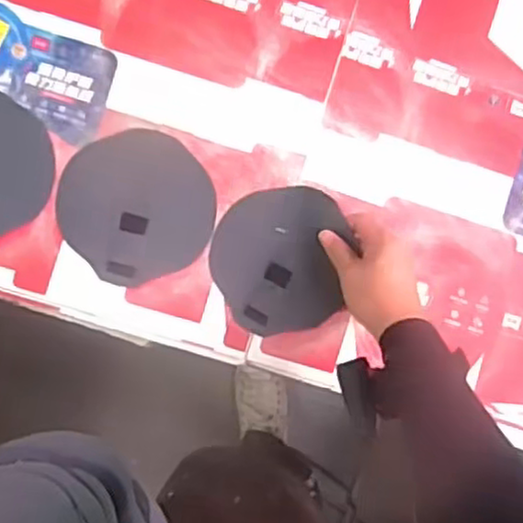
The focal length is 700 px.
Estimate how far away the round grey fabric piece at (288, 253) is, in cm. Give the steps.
Edges: (283, 187), (282, 335)
Actual span ≈ 14.7 cm
Apparent span = √((283 − 282)² + (335 − 187)²) = 148 px
Distance from the camera = focal length × actual span ÷ apparent span = 700 × 14.7 ÷ 148 = 69.5 cm
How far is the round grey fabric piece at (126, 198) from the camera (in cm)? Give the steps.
Edges: (55, 208), (216, 208)
Actual span ≈ 15.8 cm
Apparent span = 216 − 55 = 161 px
Distance from the camera = focal length × actual span ÷ apparent span = 700 × 15.8 ÷ 161 = 68.7 cm
